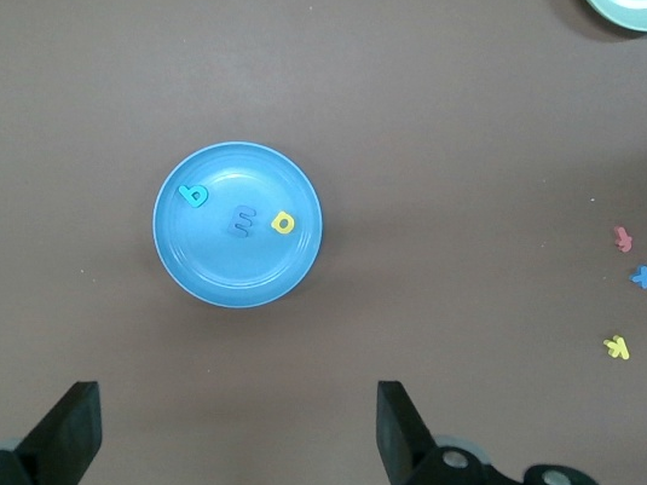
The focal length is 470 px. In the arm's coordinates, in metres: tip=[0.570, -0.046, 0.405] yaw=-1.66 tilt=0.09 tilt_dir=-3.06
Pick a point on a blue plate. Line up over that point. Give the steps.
Blue plate: pixel (237, 215)
Spot straight below the gripper: (255, 205)
Offset right in the image ≈ -0.022 m
Offset up in the image ≈ -0.012 m
Image right, in the arm's axes = (cos(yaw), sin(yaw)) = (cos(-1.66), sin(-1.66)) = (-0.089, -0.996)
Image up, in the arm's axes = (-sin(yaw), cos(yaw)) = (0.996, -0.089)
Move = offset right × image right + offset up × image up = -0.022 × (-0.089, -0.996) + (-0.012) × (0.996, -0.089) = (-0.010, 0.023) m
Target = tip + move = (0.570, -0.046) + (-0.010, 0.023) = (0.560, -0.023) m
Length of the move = √((-0.010)² + 0.023²) = 0.025 m
Lined up already (within 0.02 m)? 0.025 ≥ 0.02, so no
